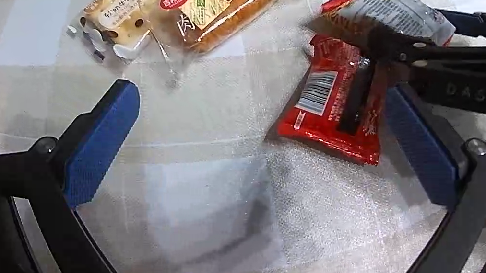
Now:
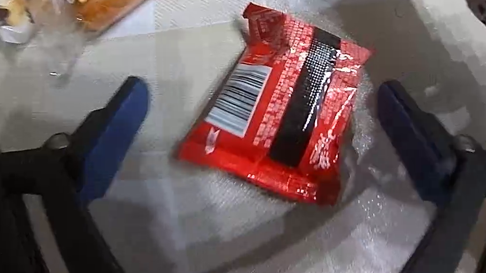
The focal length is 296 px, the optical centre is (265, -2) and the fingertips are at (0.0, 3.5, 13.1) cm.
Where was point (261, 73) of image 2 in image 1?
[331, 75]
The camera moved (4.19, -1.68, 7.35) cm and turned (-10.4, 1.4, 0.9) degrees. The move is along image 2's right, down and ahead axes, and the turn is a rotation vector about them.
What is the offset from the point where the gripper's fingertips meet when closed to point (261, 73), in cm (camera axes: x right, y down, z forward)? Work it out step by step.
In image 1: (331, 75)
Lens distortion: too large to triangulate
Estimated depth: about 13.1 cm
Right of the camera = (x - centre x) * depth / focal length = (261 - 265) * 13.1 / 296 = -0.2 cm
Down from the camera = (y - centre y) * depth / focal length = (73 - (-2)) * 13.1 / 296 = 3.3 cm
From the fingertips = (right, down, depth) - fingertips = (-0.2, 3.3, 13.1) - (0.0, 3.5, 13.1) = (-0.2, -0.2, 0.0) cm
Between the fingers? yes
